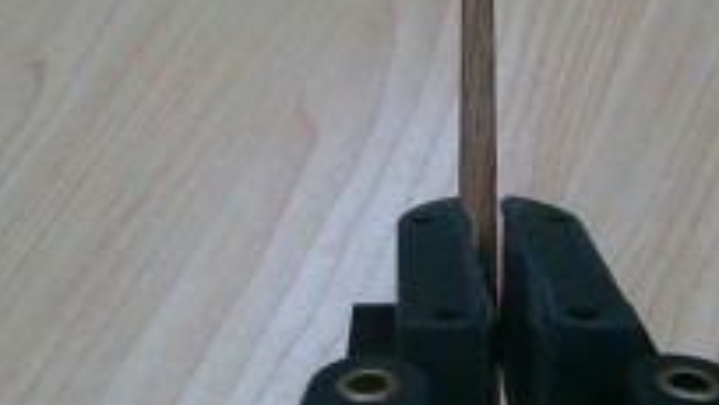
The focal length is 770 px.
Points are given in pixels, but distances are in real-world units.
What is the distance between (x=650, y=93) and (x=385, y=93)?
7.5 centimetres

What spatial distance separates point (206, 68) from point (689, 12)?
0.487ft

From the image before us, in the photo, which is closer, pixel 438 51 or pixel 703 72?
pixel 703 72

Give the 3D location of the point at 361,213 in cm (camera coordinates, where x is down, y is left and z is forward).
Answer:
(0.3, -0.1, 20.8)

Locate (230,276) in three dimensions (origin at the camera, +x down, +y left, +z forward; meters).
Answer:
(0.020, 0.034, 0.206)

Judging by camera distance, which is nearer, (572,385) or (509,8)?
(572,385)

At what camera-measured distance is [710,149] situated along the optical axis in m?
0.198

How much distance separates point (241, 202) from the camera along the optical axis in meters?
0.218

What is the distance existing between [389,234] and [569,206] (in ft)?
0.157

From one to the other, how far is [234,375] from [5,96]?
0.132 meters

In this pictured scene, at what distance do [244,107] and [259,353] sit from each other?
3.14 inches

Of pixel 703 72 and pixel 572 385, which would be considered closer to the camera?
pixel 572 385

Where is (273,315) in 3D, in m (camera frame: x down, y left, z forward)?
(0.029, 0.022, 0.198)

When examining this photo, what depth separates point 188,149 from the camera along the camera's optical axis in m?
0.231

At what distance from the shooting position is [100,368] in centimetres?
20.0

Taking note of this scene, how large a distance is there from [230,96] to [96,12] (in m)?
0.068

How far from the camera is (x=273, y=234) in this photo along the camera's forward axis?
0.210 meters

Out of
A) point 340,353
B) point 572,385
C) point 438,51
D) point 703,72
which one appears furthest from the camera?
point 438,51

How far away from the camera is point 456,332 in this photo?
77mm

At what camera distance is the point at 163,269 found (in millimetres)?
211

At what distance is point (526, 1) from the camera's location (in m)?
0.236

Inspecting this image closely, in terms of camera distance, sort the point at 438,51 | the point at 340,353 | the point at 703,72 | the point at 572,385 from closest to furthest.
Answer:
the point at 572,385 → the point at 340,353 → the point at 703,72 → the point at 438,51

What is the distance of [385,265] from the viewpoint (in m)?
0.199
